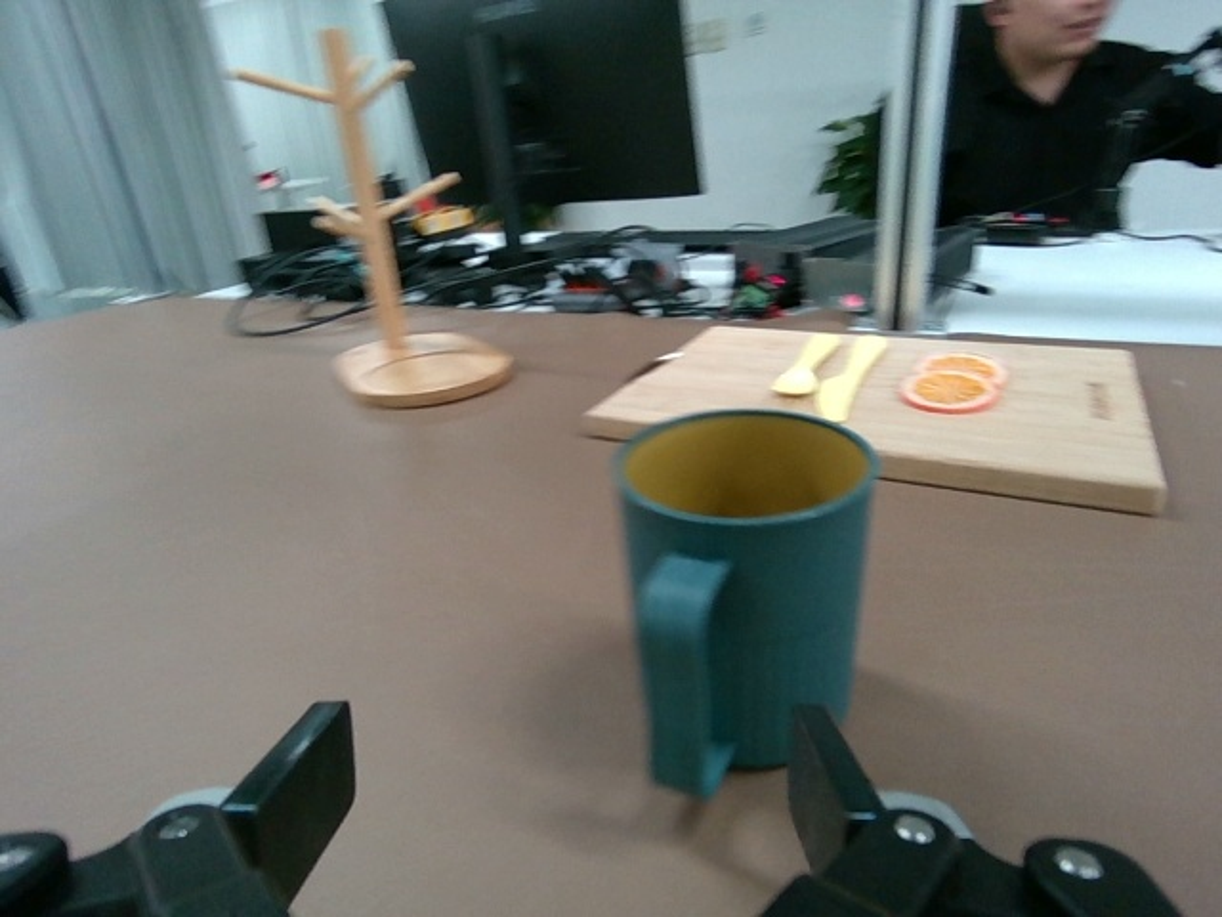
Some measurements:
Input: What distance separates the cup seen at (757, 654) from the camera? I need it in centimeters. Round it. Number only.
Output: 22
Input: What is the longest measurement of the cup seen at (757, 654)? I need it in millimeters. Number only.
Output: 119
